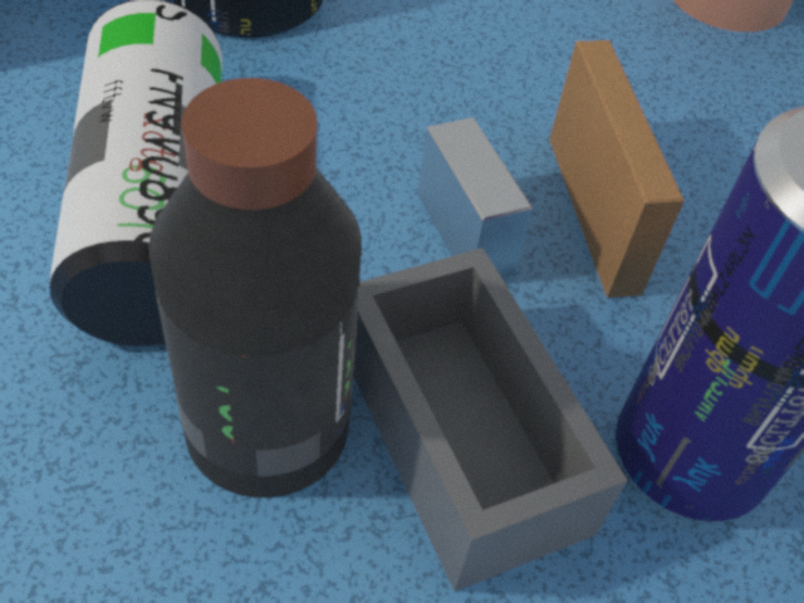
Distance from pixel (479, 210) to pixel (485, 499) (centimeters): 10.0
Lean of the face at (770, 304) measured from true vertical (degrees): 0
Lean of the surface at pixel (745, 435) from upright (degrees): 0
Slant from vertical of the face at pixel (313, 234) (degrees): 29
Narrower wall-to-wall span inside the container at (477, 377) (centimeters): 3.7
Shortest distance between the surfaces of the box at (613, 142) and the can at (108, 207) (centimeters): 13.9
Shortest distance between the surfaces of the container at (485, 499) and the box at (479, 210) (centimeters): 1.2
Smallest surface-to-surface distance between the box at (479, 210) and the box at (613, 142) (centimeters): 3.3
